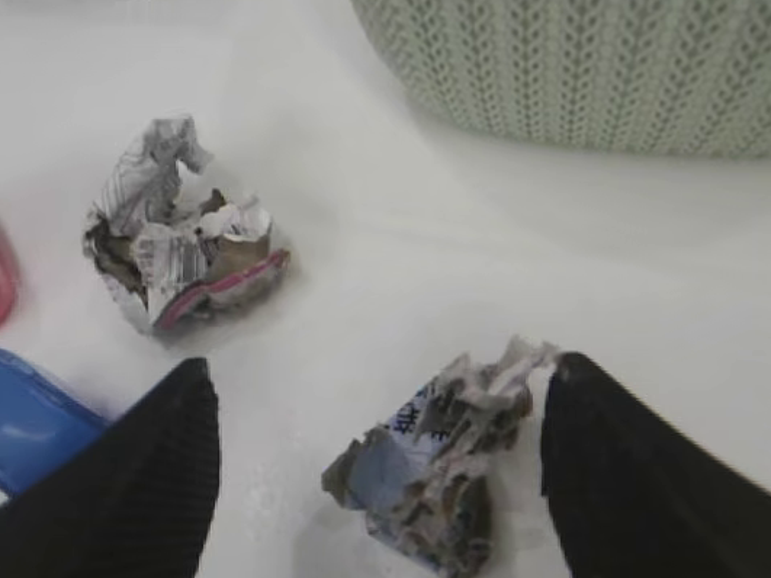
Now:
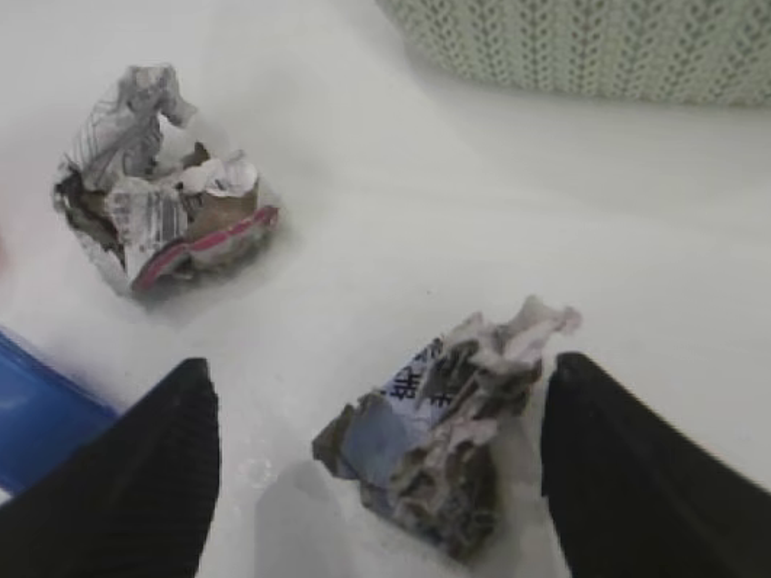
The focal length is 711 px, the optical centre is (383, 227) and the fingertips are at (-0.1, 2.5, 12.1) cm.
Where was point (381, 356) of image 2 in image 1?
[388, 394]
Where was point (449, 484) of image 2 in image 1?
[446, 515]
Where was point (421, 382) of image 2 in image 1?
[419, 418]
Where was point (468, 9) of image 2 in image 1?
[464, 58]
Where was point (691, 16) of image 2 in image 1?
[675, 68]
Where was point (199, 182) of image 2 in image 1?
[217, 227]
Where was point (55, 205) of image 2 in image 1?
[84, 251]
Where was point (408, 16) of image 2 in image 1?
[406, 63]
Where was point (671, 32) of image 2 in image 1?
[656, 82]
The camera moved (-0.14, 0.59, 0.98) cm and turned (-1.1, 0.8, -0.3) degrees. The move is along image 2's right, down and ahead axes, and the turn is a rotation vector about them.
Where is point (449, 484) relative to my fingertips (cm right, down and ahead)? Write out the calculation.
In image 1: (446, 515)
Lens distortion: small
With the camera's turn undone = (446, 515) rotated by (1.1, -0.8, 0.3) degrees = (434, 499)
Disparity in x = 434 - 449 = -15 px
Pixels from centre = 434 - 383 = 51 px
Depth = (focal length · move right - pixels from centre · move ahead) / disparity = (711 · (-0.14) - 51 · 0.98) / (-15) = (-99.54 - 49.98) / (-15) = -149.52 / (-15) = 10.0 cm
Right of the camera = (x - centre x) · depth / focal length = (449 - 383) · 10.0 / 711 = 0.9 cm
Down from the camera = (y - centre y) · depth / focal length = (484 - 227) · 10.0 / 711 = 3.6 cm
From the fingertips = (right, down, depth) - fingertips = (0.9, 3.6, 10.0) - (-0.1, 2.5, 12.1) = (1.0, 1.1, -2.1) cm
Would closing now pinch that exact spot? yes
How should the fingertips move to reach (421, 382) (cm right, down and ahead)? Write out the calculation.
In image 1: (419, 418)
Lens distortion: small
With the camera's turn undone = (419, 418) rotated by (1.1, -0.8, 0.3) degrees = (408, 403)
Disparity in y = 403 - 382 = 21 px
Pixels from centre = 403 - 227 = 176 px
Depth = (focal length · move down - pixels from centre · move ahead) / disparity = (711 · 0.59 - 176 · 0.98) / 21 = (419.49 - 172.48) / 21 = 247.01 / 21 = 11.8 cm
Right of the camera = (x - centre x) · depth / focal length = (421 - 383) · 11.8 / 711 = 0.6 cm
Down from the camera = (y - centre y) · depth / focal length = (382 - 227) · 11.8 / 711 = 2.6 cm
From the fingertips = (right, down, depth) - fingertips = (0.6, 2.6, 11.8) - (-0.1, 2.5, 12.1) = (0.7, 0.1, -0.3) cm
Would closing now pinch that exact spot? yes
